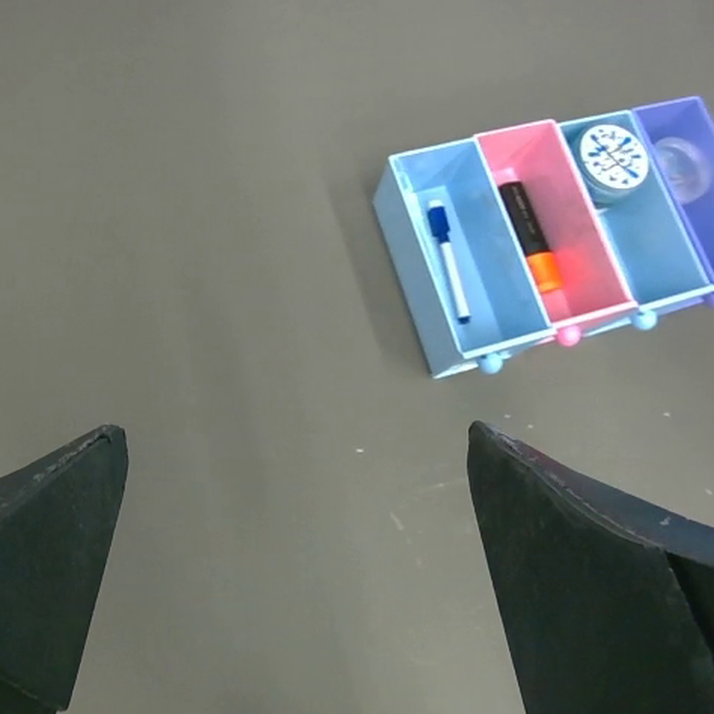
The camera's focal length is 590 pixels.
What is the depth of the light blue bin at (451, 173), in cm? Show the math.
True span ≈ 18.3 cm
Edges: (422, 149), (498, 370)
Apparent span = √((498 - 422)² + (370 - 149)²) = 234 px
Depth = focal length · true span / apparent span = 590 · 18.3 / 234 = 46.1 cm
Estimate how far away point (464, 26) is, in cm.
58.1
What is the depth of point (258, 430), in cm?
46.1
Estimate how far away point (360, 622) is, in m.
0.438
